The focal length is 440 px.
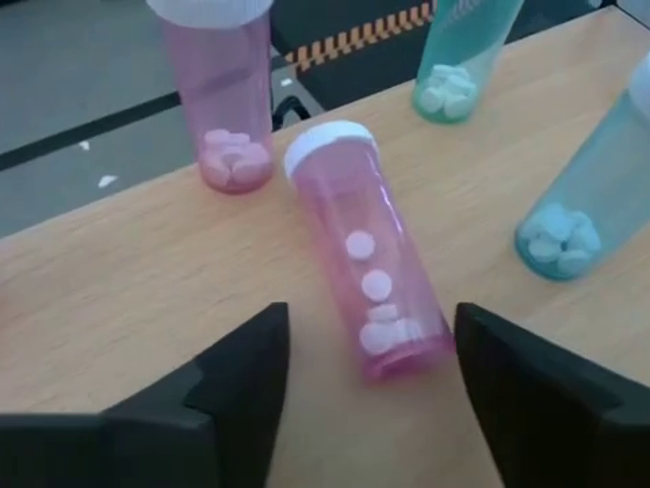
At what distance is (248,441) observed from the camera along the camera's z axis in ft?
0.242

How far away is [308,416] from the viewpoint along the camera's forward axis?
100 mm

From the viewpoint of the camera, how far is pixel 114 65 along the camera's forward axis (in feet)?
5.355

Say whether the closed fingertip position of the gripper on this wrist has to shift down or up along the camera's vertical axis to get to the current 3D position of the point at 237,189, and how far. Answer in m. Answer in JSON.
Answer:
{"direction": "up", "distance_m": 0.036}

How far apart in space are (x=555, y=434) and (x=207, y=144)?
0.100 m

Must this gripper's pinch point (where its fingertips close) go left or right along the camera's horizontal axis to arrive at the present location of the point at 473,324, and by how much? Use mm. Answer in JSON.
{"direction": "right", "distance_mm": 20}

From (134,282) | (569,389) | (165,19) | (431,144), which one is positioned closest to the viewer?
(569,389)

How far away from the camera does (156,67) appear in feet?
5.396

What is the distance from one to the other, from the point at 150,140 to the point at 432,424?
1.531 meters

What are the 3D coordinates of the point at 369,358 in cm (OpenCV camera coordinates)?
(1.0, 2.7, 10.3)

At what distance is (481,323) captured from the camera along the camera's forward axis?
0.088m

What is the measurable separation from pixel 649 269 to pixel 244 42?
127 millimetres

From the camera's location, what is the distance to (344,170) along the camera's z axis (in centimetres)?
11.5

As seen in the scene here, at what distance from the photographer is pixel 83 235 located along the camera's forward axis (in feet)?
0.394

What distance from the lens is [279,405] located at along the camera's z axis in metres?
0.094

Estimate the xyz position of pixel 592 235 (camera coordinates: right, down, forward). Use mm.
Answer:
(68, -2, 110)

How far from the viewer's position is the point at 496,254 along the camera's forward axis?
0.126m

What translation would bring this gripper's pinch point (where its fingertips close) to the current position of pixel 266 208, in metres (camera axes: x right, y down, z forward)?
(-0.029, -0.031, 0.020)

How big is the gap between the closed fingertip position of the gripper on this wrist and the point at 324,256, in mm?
22

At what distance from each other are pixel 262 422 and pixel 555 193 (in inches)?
3.59

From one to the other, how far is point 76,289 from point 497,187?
0.410 feet

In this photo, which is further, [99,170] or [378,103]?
[99,170]

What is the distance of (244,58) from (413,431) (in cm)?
9.0

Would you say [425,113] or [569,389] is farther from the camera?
[425,113]

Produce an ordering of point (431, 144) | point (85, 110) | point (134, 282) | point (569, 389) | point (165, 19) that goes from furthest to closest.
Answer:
1. point (85, 110)
2. point (431, 144)
3. point (134, 282)
4. point (165, 19)
5. point (569, 389)

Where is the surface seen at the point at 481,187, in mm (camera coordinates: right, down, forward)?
(50, -18, 138)

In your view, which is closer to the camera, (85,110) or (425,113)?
(425,113)
